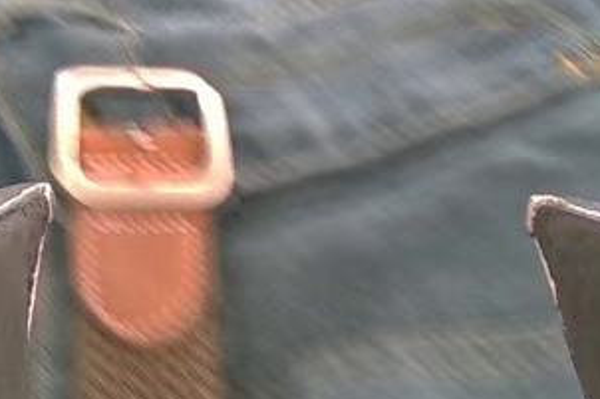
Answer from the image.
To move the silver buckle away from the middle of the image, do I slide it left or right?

left

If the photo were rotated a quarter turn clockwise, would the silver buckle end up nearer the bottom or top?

top

